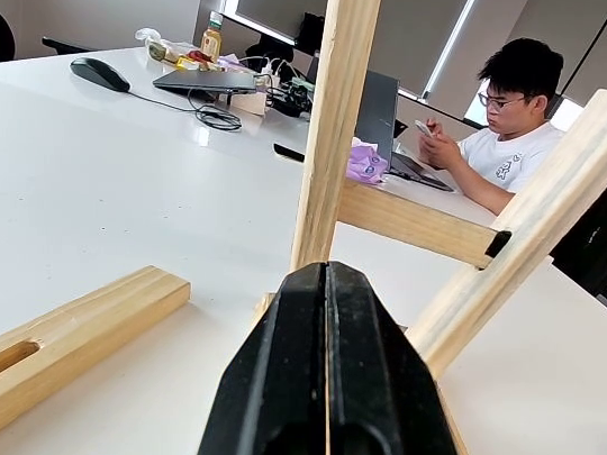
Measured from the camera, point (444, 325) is 24 centimetres away.
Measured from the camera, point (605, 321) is 54 centimetres away.
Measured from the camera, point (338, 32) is 13 centimetres away.
